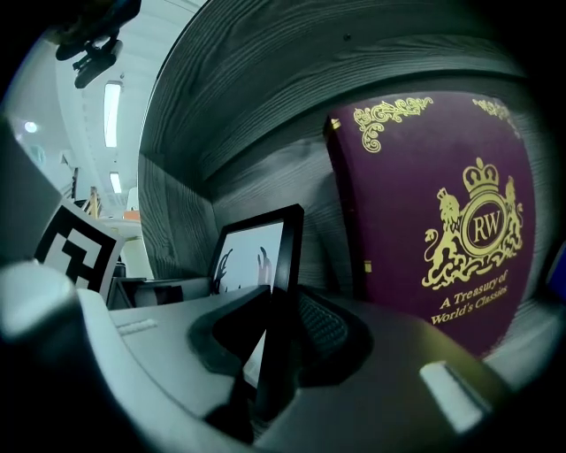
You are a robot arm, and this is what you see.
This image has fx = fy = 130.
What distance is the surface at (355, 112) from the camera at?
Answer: 0.053 m.
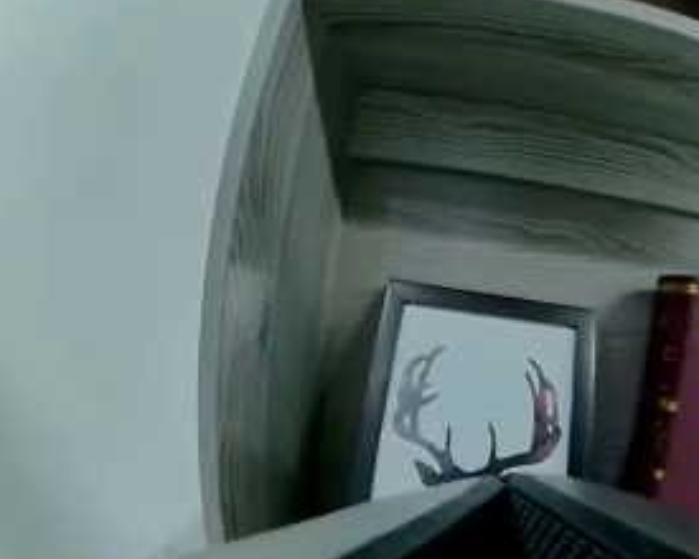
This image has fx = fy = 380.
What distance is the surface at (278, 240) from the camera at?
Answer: 0.218 m.
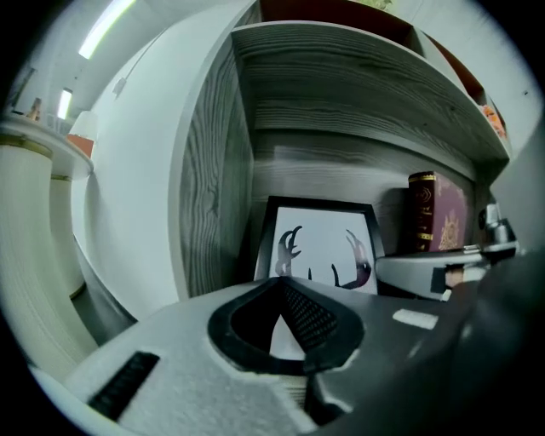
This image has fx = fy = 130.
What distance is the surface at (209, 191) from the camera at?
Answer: 0.091 m.
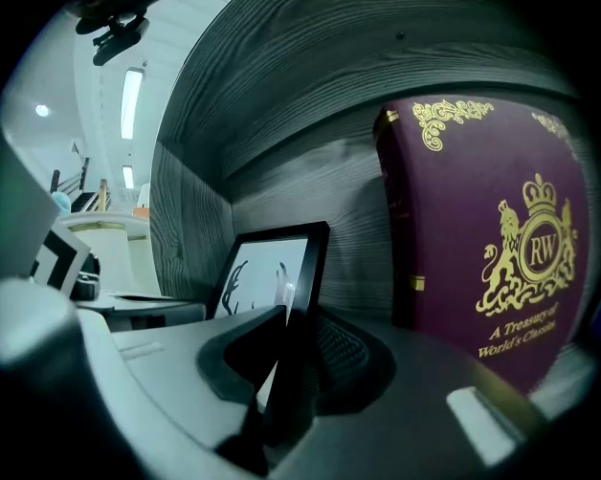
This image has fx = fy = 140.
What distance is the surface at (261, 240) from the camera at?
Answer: 0.152 m.
